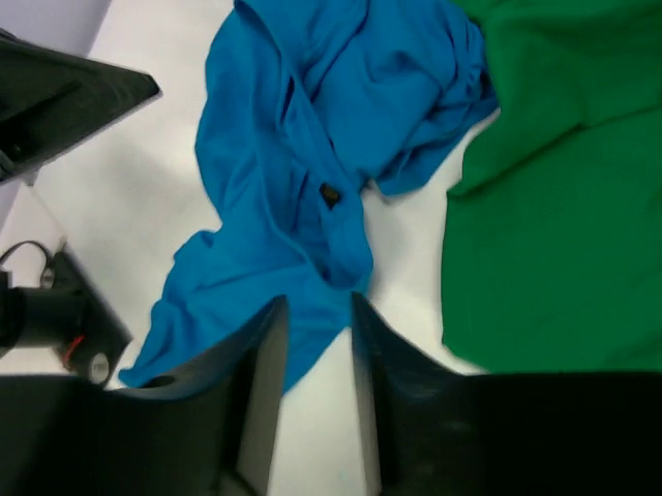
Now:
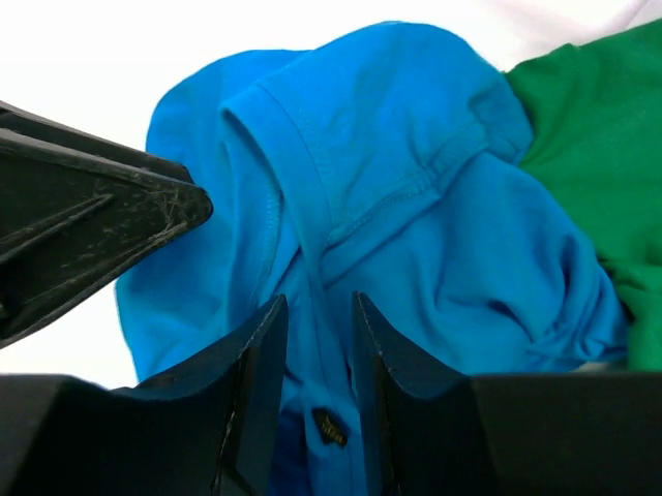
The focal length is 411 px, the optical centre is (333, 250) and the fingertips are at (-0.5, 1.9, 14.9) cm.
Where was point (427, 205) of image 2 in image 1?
[358, 24]
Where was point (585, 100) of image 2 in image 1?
out of view
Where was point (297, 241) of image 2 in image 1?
[289, 73]
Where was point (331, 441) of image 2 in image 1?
[333, 204]
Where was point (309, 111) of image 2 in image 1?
out of view
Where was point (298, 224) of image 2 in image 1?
[287, 62]
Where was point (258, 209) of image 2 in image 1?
[265, 62]
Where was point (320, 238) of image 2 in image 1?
[298, 61]
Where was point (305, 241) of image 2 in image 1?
[293, 71]
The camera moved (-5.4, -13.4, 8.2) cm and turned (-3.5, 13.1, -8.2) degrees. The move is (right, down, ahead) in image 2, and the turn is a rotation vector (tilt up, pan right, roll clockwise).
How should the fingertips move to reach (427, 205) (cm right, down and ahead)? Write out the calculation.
In image 1: (358, 24)
Lens distortion: small
With the camera's turn undone = (358, 24) rotated by (3.5, -13.1, 8.2) degrees = (298, -11)
Parallax in y = -11 − 205 = -216 px
Pixels from centre = -11 − 250 = -261 px
Depth = (focal length × move down − pixels from centre × move ahead) ÷ parallax = (411 × (-13.4) − (-261) × 8.2) ÷ (-216) = (-5507.4 − (-2140.2)) ÷ (-216) = -3367.2 ÷ (-216) = 15.6 cm
Right of the camera = (x − centre x) × depth ÷ focal length = (427 − 333) × 15.6 ÷ 411 = 3.6 cm
Down from the camera = (y − centre y) × depth ÷ focal length = (205 − 250) × 15.6 ÷ 411 = -1.7 cm
Offset = (right, down, depth) − fingertips = (3.6, -1.7, 15.6) − (-0.5, 1.9, 14.9) = (4.1, -3.6, 0.7) cm
If I closed now, would that point be between the fingertips? no
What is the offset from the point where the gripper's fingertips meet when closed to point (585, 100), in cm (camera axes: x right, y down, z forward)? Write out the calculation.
In image 1: out of view, so can't triangulate
Depth ≈ 16.2 cm
Right of the camera ≈ 10.1 cm
Down from the camera ≈ -6.0 cm
Offset = (right, down, depth) − fingertips = (10.1, -6.0, 16.2) − (-0.5, 1.9, 14.9) = (10.6, -7.9, 1.3) cm
If I closed now, would that point be between the fingertips? no
